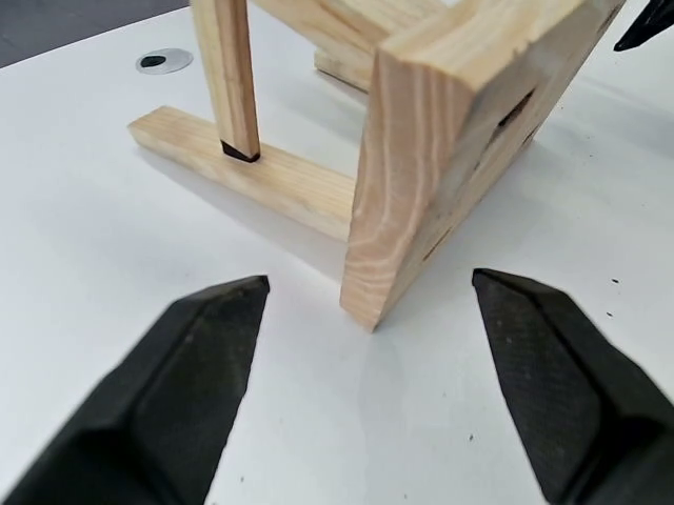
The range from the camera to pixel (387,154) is 9.4 centimeters.
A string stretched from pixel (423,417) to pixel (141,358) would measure 13.9 centimeters.
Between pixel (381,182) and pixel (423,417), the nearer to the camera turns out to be pixel (381,182).
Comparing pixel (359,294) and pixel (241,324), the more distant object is pixel (359,294).
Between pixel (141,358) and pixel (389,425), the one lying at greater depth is pixel (389,425).
